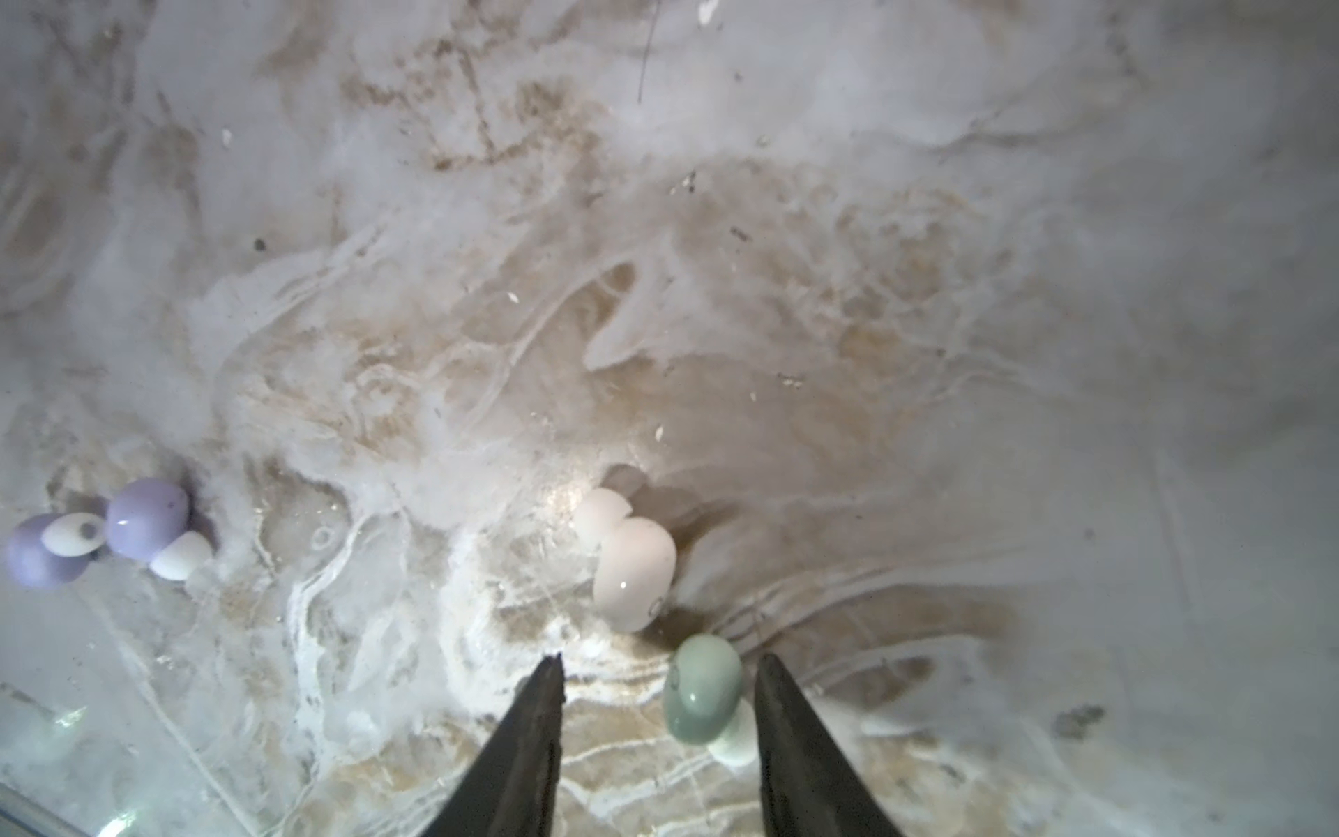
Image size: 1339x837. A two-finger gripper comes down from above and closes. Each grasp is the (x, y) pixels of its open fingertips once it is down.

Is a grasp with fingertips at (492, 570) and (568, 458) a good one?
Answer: No

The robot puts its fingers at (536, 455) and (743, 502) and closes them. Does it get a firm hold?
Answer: No

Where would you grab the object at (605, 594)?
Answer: [[557, 562], [725, 518]]

